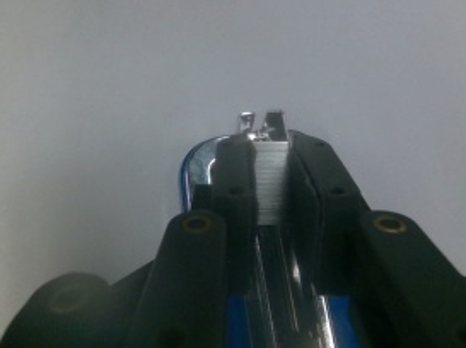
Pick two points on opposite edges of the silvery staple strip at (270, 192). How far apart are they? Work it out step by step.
Physical span: about 2.1 cm
Edge pixels: (270, 142), (270, 224)
Span in pixels = 224 - 142 = 82 px
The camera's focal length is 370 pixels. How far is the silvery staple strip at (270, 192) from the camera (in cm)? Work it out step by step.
Distance = focal length * physical span / span in pixels = 370 * 2.1 / 82 = 9.5 cm
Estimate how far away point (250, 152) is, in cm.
9.3
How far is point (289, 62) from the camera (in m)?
0.175
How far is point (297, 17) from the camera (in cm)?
18.7
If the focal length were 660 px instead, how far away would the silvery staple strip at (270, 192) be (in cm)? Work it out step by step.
Distance = focal length * physical span / span in pixels = 660 * 2.1 / 82 = 16.9 cm
